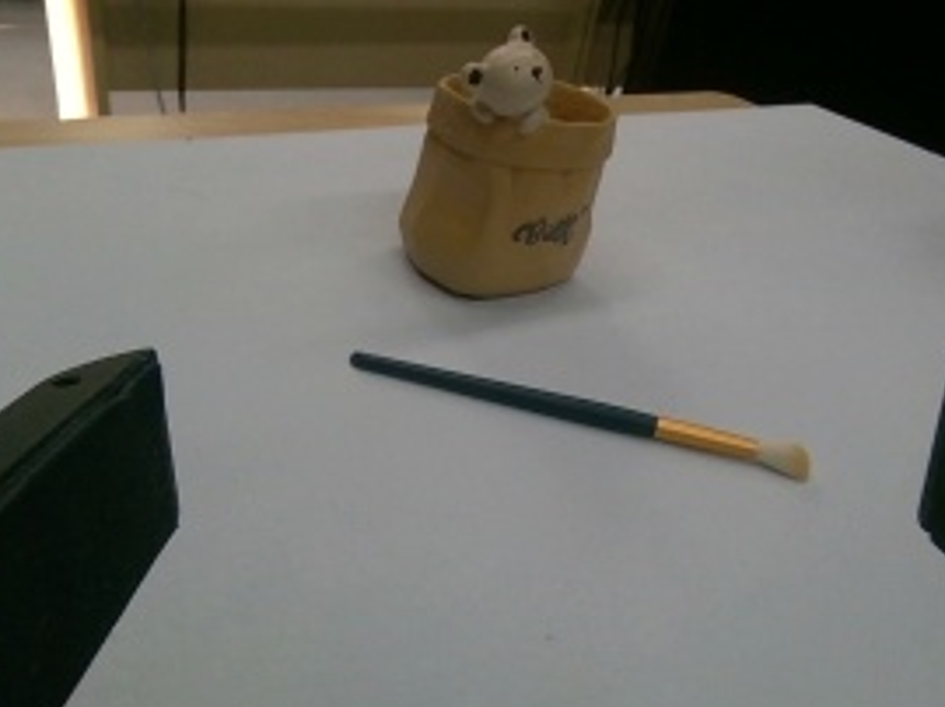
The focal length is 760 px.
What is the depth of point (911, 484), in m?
0.267
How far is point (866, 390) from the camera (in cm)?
31.7
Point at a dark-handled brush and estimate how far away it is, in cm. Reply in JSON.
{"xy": [568, 411], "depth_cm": 26.5}
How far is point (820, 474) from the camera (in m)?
0.265
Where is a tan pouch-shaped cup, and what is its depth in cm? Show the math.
Position in the image: (498, 208)
Edge pixels: (475, 296), (542, 53)
Size in the image = √((542 − 475)² + (296 − 53)²) = 252 px
True size ≈ 9.7 cm
Depth = focal length × true size / size in the image = 760 × 9.7 / 252 = 29.3 cm
